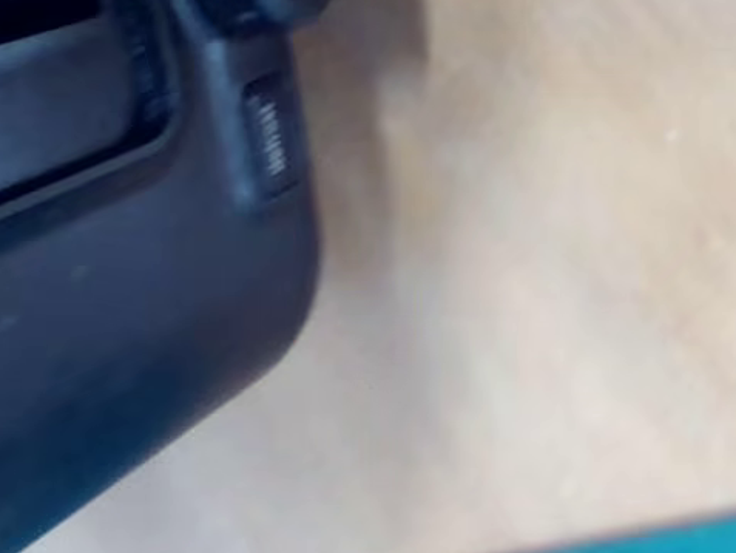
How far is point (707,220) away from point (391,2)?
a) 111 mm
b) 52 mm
a) 111 mm
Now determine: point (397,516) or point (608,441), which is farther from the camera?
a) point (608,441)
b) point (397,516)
b) point (397,516)
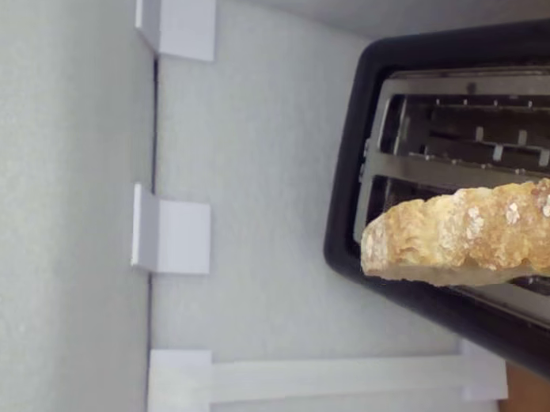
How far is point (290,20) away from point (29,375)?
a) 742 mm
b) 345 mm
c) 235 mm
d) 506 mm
d) 506 mm
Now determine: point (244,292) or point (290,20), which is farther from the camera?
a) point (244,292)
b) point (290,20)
b) point (290,20)
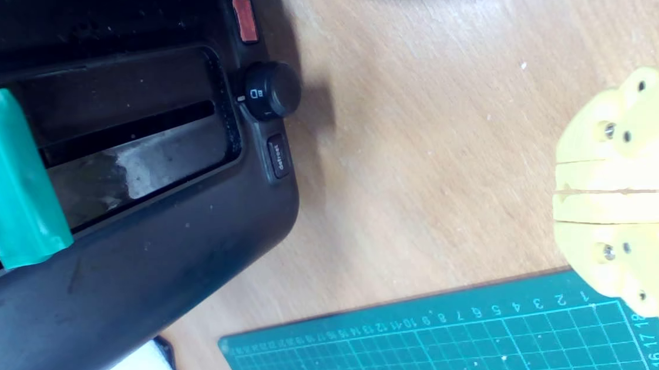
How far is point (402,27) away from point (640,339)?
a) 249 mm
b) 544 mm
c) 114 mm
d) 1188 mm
a) 249 mm
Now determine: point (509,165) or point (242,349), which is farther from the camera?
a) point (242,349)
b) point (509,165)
a) point (242,349)
